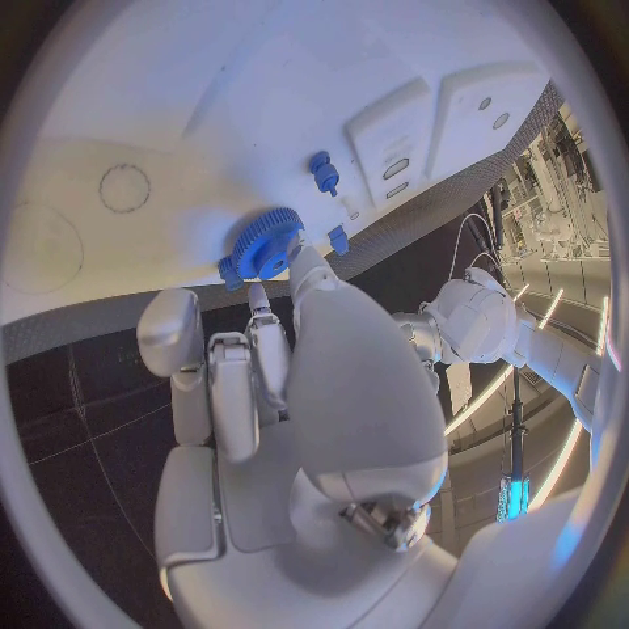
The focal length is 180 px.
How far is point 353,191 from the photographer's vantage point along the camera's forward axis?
138 millimetres

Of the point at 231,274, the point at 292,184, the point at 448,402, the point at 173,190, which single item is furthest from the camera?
the point at 448,402

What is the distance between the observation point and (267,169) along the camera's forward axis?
82 millimetres

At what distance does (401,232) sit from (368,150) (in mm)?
326

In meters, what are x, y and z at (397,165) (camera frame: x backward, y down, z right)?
(-0.108, -0.091, 0.068)

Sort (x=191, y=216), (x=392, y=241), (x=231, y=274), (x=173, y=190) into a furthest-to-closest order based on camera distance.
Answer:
1. (x=392, y=241)
2. (x=231, y=274)
3. (x=191, y=216)
4. (x=173, y=190)

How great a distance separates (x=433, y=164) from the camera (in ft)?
0.382

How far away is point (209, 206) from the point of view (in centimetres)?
8.2

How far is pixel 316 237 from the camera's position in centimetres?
19.6

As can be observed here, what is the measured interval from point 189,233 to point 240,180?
4.4 centimetres

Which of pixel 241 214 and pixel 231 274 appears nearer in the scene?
pixel 241 214

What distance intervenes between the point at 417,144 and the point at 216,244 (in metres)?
0.161

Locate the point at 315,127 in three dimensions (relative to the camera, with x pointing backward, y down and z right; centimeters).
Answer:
(-6.9, -7.4, 0.3)

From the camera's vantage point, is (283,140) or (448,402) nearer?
(283,140)

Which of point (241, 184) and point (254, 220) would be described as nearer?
point (241, 184)

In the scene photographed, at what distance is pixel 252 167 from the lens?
75 mm

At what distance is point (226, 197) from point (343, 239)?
13.8 centimetres

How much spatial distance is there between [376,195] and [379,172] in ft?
0.114

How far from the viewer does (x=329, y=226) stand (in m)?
0.182

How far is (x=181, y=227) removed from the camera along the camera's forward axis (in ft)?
0.270

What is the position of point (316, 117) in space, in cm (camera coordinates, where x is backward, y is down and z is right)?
(-6.3, -7.4, 0.3)

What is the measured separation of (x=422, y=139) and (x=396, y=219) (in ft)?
0.610

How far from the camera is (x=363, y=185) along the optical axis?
0.133m
